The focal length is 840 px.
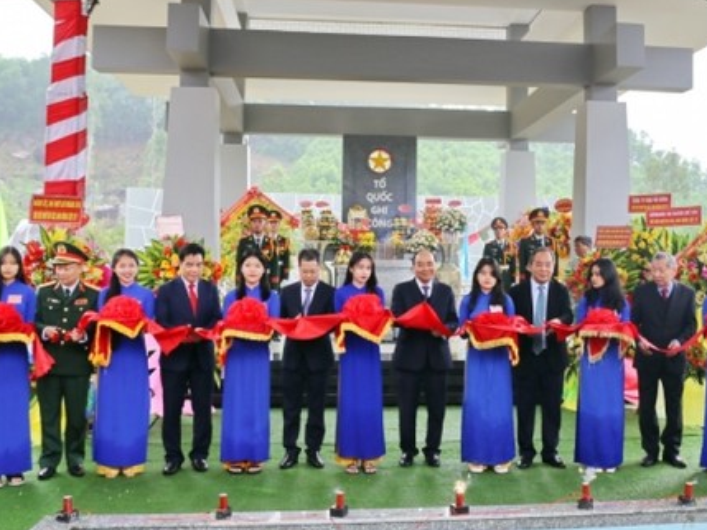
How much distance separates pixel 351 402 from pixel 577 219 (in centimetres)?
615

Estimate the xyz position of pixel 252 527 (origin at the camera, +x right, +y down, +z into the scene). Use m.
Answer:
(-0.42, 1.11, 3.62)

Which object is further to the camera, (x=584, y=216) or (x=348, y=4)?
(x=348, y=4)

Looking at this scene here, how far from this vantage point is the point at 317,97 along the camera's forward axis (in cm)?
1784

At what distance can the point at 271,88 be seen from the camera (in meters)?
17.3

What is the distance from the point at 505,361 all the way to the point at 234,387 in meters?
1.54

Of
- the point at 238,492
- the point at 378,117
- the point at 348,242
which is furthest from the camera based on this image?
the point at 378,117

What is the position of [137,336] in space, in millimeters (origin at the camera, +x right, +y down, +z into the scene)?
(-1182, 395, 4800)

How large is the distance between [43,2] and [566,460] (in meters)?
8.24

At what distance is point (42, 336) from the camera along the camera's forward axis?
4763mm

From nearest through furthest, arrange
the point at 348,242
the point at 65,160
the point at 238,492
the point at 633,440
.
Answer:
the point at 238,492 < the point at 633,440 < the point at 65,160 < the point at 348,242

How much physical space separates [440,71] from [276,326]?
240 inches

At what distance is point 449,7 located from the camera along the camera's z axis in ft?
40.1

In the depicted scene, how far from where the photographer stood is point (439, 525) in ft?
11.9

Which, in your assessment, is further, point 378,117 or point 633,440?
point 378,117

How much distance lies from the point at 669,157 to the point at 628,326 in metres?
29.6

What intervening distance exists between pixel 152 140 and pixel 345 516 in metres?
37.2

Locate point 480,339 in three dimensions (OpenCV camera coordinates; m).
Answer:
(0.72, 0.43, 4.75)

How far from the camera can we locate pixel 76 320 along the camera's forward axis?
4.83m

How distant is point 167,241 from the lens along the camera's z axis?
22.0 feet

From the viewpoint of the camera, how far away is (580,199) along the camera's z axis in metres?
10.2

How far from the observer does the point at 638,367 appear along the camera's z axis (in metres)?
5.08
